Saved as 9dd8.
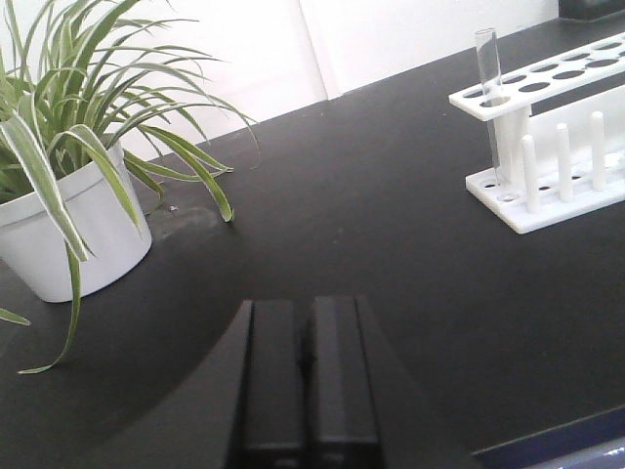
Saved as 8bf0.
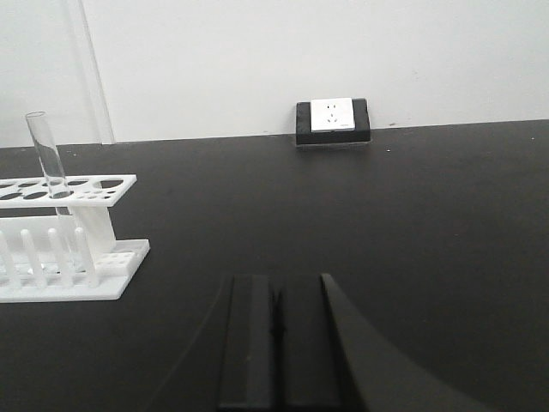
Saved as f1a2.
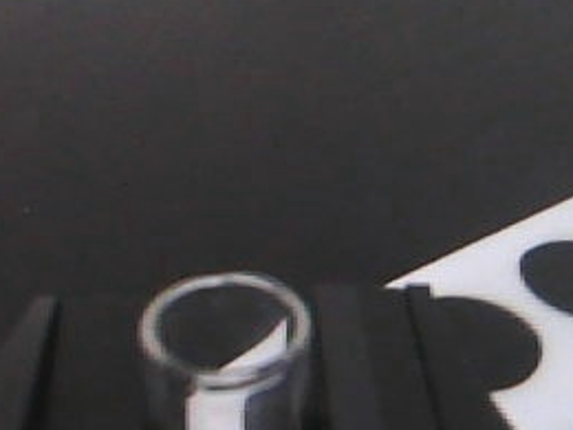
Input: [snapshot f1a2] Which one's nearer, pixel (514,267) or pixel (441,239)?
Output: Pixel (514,267).
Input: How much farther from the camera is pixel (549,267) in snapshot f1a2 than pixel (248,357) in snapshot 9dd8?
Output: 10.2 centimetres.
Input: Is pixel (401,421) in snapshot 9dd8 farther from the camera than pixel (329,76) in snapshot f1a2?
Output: No.
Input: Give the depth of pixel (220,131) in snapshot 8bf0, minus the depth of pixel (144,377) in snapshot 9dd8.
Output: 57.2 centimetres.
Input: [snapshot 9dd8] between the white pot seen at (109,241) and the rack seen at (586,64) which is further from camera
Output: The white pot.
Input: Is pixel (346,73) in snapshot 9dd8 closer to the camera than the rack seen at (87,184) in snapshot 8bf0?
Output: No.
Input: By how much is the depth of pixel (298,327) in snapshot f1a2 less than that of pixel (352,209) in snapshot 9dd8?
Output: 39.4 centimetres.
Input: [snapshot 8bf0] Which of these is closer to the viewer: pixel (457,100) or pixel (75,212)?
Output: Pixel (75,212).
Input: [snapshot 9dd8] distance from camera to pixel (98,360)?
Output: 40.8 centimetres.
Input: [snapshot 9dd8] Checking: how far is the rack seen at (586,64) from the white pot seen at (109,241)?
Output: 47.1 centimetres.
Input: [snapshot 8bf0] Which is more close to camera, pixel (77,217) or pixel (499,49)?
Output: Pixel (77,217).
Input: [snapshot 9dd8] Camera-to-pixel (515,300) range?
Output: 32.1 centimetres.
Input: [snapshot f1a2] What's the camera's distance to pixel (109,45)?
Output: 47.8 centimetres.
